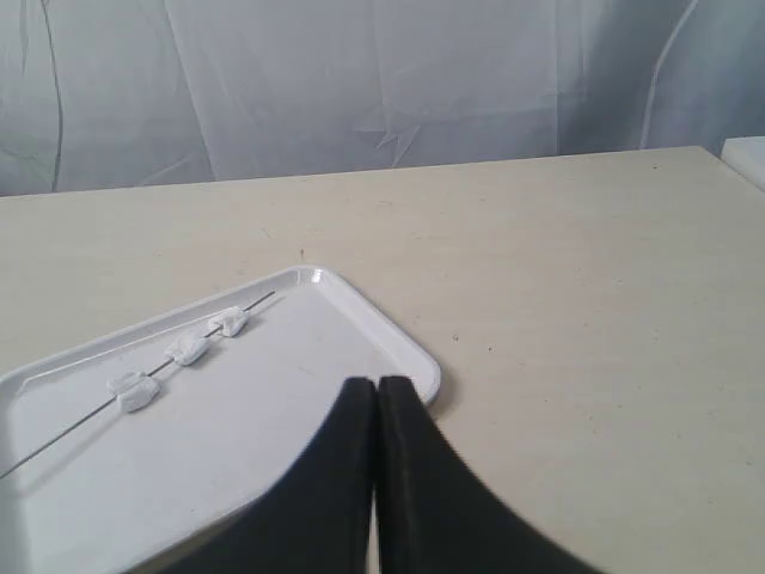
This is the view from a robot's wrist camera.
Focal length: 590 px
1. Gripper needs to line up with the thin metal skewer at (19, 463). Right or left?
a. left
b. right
a.
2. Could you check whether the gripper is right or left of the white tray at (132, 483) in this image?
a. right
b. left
a.
